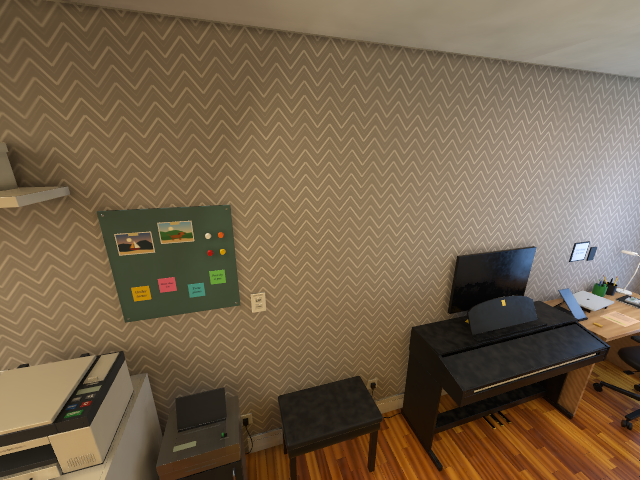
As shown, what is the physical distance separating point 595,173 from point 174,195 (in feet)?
9.620

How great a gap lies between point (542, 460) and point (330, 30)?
2.879 m

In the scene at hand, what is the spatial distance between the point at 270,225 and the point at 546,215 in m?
2.081

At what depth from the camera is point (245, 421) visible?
5.667 feet

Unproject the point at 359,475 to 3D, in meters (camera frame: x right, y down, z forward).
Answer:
(0.253, 1.509, 1.716)

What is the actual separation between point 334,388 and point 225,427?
2.293 ft

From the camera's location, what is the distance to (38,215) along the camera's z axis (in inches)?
44.35

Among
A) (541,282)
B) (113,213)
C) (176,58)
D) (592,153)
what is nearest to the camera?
(176,58)

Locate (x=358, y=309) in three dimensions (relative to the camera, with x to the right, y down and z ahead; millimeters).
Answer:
(255, 460, 1771)

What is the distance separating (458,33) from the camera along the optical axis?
3.959 feet

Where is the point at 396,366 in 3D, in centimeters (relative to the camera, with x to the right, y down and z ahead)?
(58.2, 96.3, 203.8)

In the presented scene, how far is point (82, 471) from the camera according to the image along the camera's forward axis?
1.009 meters

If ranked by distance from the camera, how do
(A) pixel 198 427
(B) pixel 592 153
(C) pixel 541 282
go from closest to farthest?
(A) pixel 198 427 → (B) pixel 592 153 → (C) pixel 541 282

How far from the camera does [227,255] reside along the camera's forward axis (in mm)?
1399

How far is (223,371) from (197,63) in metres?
1.610

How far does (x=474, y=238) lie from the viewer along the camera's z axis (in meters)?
1.890

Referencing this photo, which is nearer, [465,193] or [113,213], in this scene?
[113,213]

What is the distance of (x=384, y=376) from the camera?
79.96 inches

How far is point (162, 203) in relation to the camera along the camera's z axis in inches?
49.21

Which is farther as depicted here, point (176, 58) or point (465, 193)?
point (465, 193)

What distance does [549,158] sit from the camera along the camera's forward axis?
1877mm

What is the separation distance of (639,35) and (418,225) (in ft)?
4.197

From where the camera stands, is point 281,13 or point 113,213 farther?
point 113,213
